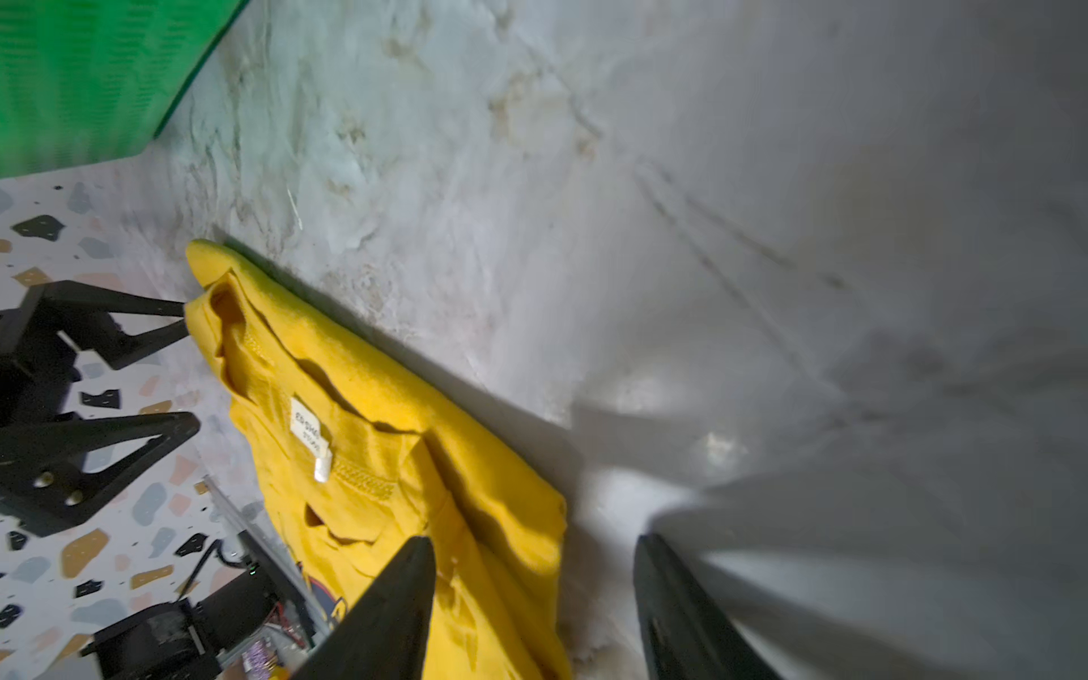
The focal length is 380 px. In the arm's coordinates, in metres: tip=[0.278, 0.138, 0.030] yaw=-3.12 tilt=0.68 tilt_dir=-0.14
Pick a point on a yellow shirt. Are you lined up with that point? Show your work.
Yellow shirt: pixel (425, 475)
Spot straight below the gripper: (552, 540)
Error right in the picture ≈ -0.040 m
Error up in the picture ≈ 0.006 m
Picture right, in the arm's axes = (cos(yaw), sin(yaw)) = (cos(-3.12), sin(-3.12)) = (-1.000, -0.022)
Picture up, in the arm's axes = (-sin(yaw), cos(yaw)) = (0.022, -1.000)
Move = error right × picture right + error up × picture up = -0.040 × (-1.000, -0.022) + 0.006 × (0.022, -1.000) = (0.040, -0.005) m
New position = tip + move = (0.278, 0.138) + (0.040, -0.005) = (0.318, 0.133) m
Distance to move = √(0.040² + (-0.005)²) = 0.040 m
Lined up (within 0.02 m)? 0.040 ≥ 0.02, so no
